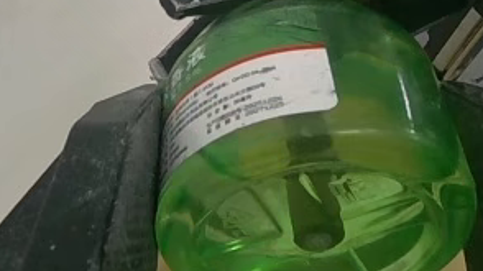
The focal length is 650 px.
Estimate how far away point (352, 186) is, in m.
0.078
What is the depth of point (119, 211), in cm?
6.6
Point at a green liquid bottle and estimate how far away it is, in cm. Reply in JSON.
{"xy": [309, 153], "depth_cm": 7.4}
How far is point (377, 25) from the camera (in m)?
0.091
